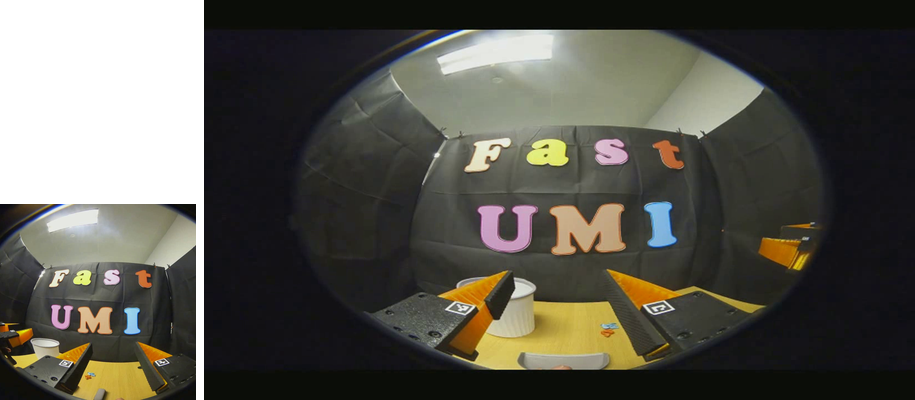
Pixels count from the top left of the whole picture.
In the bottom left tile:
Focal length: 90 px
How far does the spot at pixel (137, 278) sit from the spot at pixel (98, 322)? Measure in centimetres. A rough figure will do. About 68 cm, straight-line.
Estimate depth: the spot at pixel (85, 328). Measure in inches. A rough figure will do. Close to 29 in.
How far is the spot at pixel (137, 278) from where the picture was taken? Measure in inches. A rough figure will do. About 34 in.
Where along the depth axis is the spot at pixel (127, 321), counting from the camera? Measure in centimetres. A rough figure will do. The spot at pixel (127, 321) sits about 71 cm away.
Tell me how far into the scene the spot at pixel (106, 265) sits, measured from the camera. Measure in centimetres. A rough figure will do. Approximately 101 cm.
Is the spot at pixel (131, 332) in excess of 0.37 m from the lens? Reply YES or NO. YES
